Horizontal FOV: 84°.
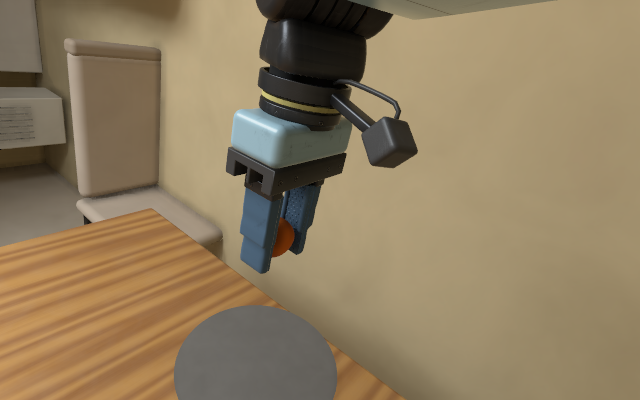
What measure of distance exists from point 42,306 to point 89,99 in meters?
1.034

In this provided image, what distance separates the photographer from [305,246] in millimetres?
1386

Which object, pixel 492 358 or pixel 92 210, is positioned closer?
pixel 492 358

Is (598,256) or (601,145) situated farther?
(598,256)

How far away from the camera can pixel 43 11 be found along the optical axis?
226.3 cm

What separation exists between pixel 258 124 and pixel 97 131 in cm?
164.0

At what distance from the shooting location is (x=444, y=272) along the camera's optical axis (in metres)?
1.071

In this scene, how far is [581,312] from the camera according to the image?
88.2cm

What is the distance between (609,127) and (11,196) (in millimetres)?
3134

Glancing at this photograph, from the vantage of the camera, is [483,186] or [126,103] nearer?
[483,186]

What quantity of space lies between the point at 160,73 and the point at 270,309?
1331mm

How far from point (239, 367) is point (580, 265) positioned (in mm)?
831

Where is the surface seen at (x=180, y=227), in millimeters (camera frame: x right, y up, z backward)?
(-641, -126, -1628)

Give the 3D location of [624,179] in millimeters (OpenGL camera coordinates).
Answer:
(666, 45, -774)

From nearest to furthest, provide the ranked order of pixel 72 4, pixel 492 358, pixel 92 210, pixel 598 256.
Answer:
pixel 598 256, pixel 492 358, pixel 92 210, pixel 72 4

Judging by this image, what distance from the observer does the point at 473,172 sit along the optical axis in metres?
0.955

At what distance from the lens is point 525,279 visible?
94.1 cm

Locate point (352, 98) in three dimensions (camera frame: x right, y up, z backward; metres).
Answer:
(0.102, 0.320, -1.117)

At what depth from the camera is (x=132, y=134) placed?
5.553 feet

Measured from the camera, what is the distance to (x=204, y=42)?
1.454 meters

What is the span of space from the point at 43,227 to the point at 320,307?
1862 mm

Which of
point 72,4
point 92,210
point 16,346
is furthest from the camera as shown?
point 72,4

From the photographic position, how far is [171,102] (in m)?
1.684
